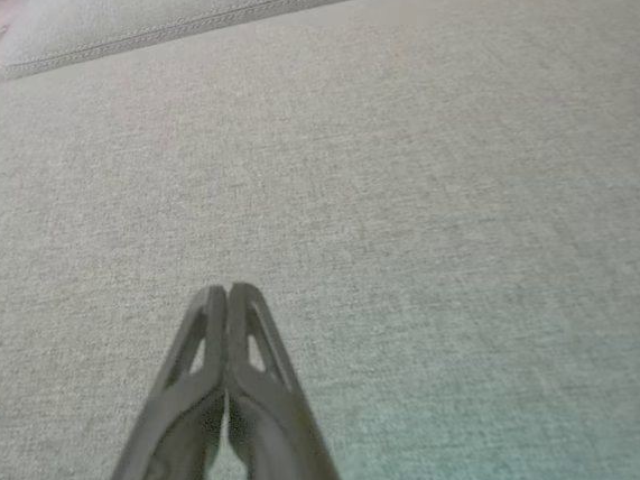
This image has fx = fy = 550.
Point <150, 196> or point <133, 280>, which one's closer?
point <133, 280>
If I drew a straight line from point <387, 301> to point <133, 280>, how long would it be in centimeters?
8.1 centimeters
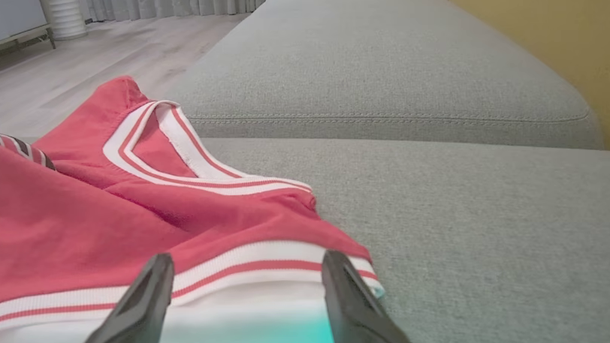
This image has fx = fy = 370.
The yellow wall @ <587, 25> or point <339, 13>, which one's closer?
the yellow wall @ <587, 25>
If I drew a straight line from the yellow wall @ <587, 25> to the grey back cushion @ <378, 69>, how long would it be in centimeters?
29.9 centimeters
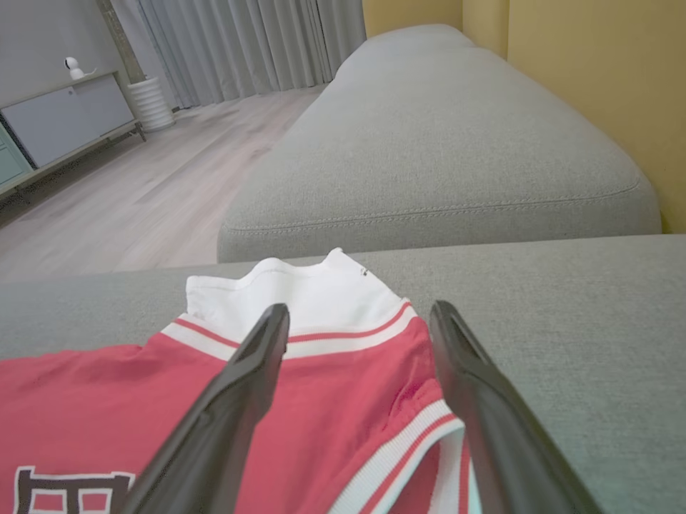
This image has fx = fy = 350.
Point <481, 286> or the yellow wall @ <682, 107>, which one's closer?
point <481, 286>
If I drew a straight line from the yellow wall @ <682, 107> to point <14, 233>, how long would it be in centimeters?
227.9 centimeters
